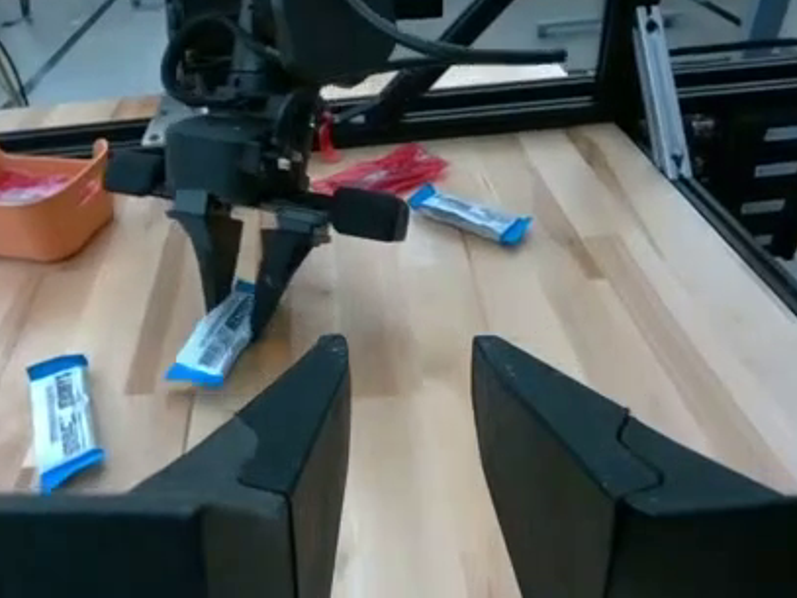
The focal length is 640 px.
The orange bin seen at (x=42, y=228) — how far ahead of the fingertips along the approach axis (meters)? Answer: 0.337
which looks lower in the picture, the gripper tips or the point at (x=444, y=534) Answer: the point at (x=444, y=534)
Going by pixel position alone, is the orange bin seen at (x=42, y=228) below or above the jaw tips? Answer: above
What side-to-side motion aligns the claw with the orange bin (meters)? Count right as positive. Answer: -0.237
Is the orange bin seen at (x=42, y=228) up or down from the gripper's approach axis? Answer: down
